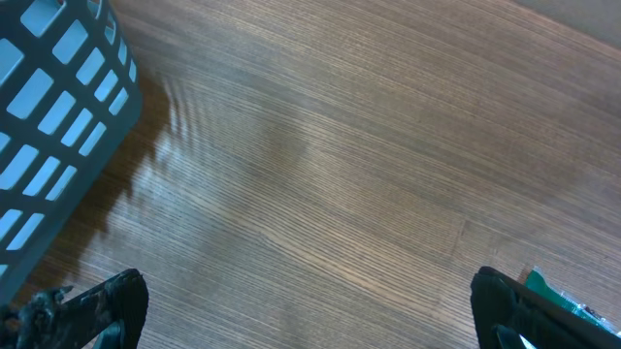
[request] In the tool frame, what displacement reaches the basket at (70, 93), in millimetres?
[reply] 143 millimetres left, 34 millimetres up and 117 millimetres forward.
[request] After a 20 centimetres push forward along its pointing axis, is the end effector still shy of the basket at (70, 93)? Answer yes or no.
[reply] no
